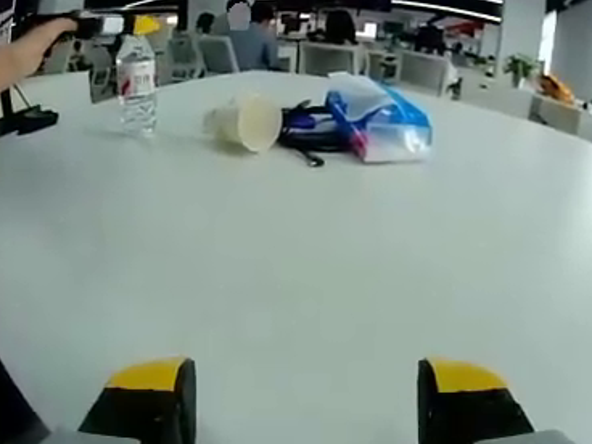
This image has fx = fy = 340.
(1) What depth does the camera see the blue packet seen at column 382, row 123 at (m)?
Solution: 0.393
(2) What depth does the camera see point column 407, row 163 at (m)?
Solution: 0.429
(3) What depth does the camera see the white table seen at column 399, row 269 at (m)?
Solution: 0.239
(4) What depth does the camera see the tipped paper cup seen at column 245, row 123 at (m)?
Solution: 0.393
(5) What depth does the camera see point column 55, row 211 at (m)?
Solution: 0.278
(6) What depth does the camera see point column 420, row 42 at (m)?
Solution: 2.480
